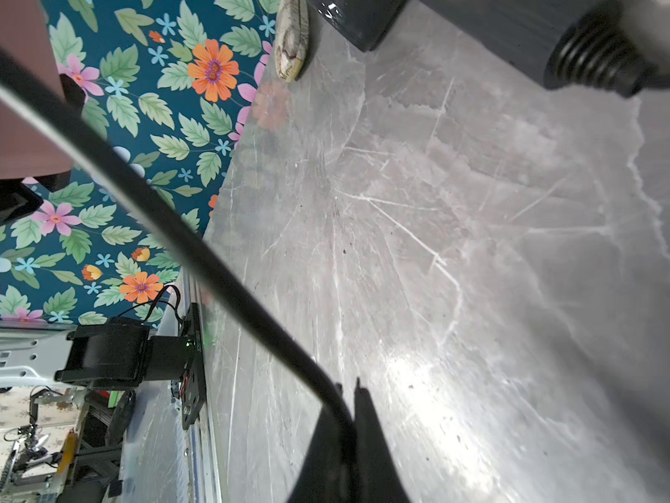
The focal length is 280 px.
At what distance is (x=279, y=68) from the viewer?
15.07 inches

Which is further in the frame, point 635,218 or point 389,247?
point 389,247

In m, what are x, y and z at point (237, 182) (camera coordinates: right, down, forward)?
(-0.181, -0.121, 0.527)

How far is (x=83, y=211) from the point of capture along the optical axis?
1.945ft

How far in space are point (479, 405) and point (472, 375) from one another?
0.040 feet

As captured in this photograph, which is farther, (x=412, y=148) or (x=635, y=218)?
(x=412, y=148)

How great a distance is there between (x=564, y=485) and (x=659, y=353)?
0.06m

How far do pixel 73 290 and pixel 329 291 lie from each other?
729 millimetres

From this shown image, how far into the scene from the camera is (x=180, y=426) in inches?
18.36

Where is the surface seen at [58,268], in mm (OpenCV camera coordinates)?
(-601, 35, 624)

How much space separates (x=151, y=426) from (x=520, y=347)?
2.419 ft

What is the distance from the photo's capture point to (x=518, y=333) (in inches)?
5.11

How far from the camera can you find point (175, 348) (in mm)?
462

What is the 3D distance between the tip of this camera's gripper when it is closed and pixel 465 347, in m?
0.08

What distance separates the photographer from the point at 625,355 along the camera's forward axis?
4.02 inches

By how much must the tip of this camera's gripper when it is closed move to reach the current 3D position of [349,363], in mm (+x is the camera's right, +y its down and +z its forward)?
(8, 28, 113)

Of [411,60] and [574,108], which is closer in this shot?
[574,108]

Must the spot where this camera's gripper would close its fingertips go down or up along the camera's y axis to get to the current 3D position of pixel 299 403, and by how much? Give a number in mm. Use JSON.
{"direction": "down", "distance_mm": 73}

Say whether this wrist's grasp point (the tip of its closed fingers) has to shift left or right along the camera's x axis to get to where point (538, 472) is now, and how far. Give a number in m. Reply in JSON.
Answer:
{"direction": "right", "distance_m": 0.080}

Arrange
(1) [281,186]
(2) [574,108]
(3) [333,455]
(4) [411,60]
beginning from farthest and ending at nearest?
(1) [281,186] → (4) [411,60] → (2) [574,108] → (3) [333,455]

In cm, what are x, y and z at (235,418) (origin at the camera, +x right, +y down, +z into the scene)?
(-11.5, 18.0, 33.4)

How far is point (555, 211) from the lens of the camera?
12.8 cm

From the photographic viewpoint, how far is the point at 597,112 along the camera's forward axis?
0.12m

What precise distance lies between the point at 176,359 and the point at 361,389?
465 millimetres

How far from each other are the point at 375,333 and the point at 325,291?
6.8cm

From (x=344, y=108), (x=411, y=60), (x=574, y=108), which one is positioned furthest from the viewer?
(x=344, y=108)

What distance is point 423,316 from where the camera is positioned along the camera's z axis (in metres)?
0.17
